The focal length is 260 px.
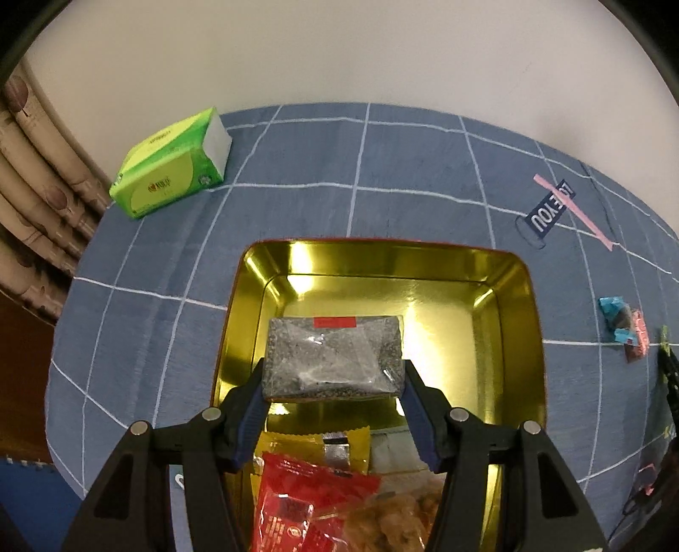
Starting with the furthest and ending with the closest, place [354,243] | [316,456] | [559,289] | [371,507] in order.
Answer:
[559,289] → [354,243] → [316,456] → [371,507]

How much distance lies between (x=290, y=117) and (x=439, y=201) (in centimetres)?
22.6

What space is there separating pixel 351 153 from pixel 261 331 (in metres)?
0.199

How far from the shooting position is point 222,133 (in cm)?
24.9

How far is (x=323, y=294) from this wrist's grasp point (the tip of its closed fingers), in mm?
64

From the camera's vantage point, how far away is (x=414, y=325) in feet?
0.560

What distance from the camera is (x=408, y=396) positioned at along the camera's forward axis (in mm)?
91

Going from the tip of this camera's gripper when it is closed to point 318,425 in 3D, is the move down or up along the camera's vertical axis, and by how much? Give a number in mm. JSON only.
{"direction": "down", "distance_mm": 50}

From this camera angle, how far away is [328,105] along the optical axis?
0.292 metres

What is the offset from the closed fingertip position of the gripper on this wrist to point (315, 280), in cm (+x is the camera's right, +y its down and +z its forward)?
(-1.4, -4.3, 5.8)

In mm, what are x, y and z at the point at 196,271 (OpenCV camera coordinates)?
(-120, -18, 203)

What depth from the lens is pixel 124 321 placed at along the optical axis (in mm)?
194

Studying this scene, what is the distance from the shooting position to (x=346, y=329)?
0.109 metres

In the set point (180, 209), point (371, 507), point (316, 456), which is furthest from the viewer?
point (180, 209)

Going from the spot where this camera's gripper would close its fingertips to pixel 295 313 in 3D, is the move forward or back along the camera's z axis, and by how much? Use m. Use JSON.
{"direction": "forward", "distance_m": 0.050}

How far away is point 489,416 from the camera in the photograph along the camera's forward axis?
0.141 m

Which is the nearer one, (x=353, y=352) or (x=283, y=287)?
(x=353, y=352)

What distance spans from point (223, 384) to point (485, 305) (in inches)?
7.18

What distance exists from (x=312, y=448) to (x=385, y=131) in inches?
12.22

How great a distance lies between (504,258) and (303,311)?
0.139 metres

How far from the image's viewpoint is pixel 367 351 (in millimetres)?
105

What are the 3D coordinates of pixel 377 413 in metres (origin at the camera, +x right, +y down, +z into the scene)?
(0.027, 0.076, 0.150)

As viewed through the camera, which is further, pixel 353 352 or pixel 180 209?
pixel 180 209

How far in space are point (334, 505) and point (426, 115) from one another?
0.396 metres

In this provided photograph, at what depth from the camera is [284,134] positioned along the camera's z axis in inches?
10.64

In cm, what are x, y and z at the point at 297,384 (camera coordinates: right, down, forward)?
(-1.4, 3.5, 9.6)
